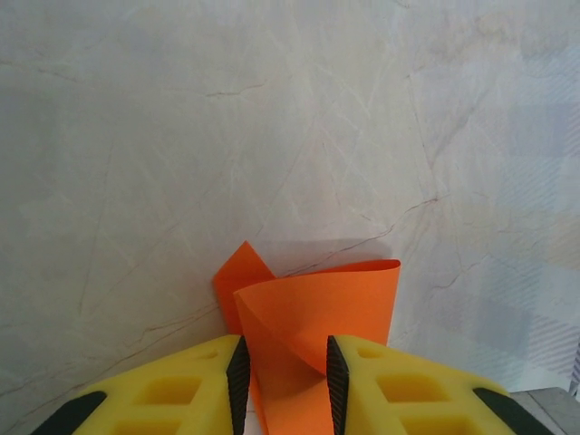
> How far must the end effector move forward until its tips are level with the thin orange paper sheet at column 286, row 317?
Approximately 1.4cm.
